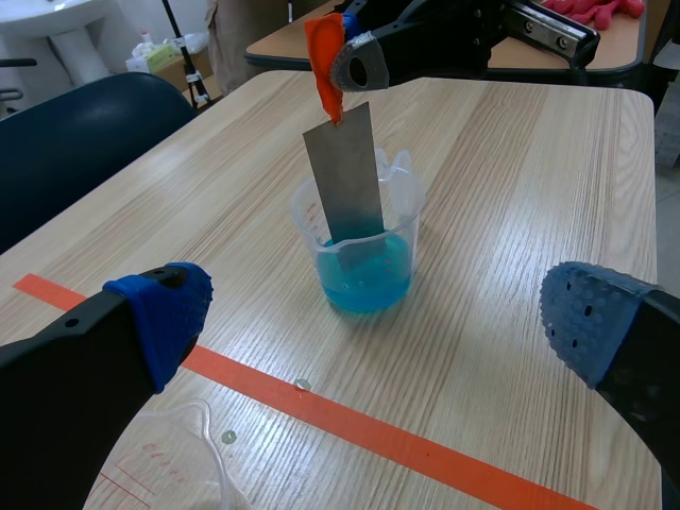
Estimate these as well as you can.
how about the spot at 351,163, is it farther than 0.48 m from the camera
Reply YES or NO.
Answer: NO.
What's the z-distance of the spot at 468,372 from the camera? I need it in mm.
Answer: About 279 mm from the camera.
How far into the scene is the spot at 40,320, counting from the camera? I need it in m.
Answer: About 0.369 m.
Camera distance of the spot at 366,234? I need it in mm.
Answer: 303 mm, roughly.
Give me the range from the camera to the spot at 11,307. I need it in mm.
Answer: About 387 mm from the camera.
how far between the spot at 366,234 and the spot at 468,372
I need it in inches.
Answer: About 4.6 in, straight-line.
